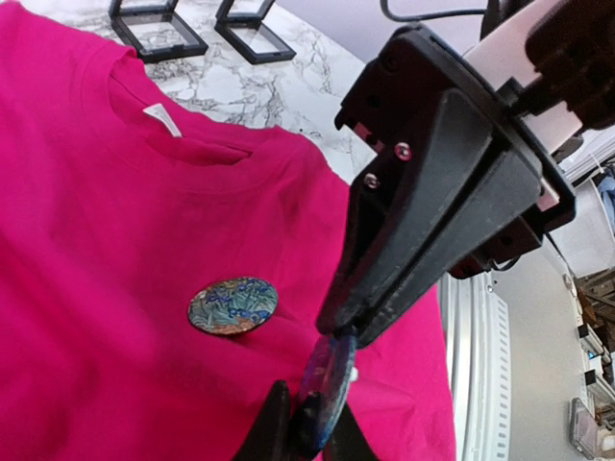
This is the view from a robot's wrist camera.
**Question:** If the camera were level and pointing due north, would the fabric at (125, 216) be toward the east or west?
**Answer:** West.

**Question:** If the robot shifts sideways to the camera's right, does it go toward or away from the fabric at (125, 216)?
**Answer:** Away from.

